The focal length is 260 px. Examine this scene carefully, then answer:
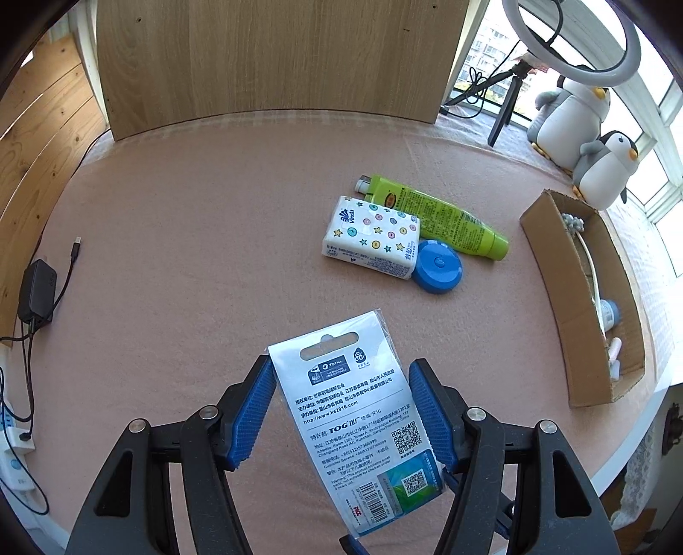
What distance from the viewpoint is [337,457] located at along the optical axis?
102 millimetres

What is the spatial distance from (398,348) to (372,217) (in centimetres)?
10.7

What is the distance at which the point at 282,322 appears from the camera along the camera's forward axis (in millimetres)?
194

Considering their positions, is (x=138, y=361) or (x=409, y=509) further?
(x=138, y=361)

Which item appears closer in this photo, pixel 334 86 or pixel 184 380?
pixel 184 380

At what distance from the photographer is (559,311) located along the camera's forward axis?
0.222m

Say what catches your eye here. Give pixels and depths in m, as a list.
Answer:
- tissue pack (372, 237): 0.201 m
- flat retail packet (359, 423): 0.110 m
- cardboard box (551, 273): 0.234 m
- pink tabletop (192, 256): 0.204 m

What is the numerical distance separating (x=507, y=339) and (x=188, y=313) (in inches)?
11.22

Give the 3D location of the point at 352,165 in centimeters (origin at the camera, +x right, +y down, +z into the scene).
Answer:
(1.1, -14.3, 27.4)

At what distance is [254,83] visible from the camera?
26.8 centimetres

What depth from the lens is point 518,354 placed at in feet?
0.684

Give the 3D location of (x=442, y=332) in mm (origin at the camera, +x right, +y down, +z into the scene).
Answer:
(83, 35, 208)

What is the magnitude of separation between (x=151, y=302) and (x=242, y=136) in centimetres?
23.2

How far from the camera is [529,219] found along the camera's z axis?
0.860 ft

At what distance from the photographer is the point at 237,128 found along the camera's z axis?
0.936 ft

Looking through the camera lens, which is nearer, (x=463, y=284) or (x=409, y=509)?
(x=409, y=509)

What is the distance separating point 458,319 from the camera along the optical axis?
0.704ft

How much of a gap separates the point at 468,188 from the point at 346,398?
0.297 metres
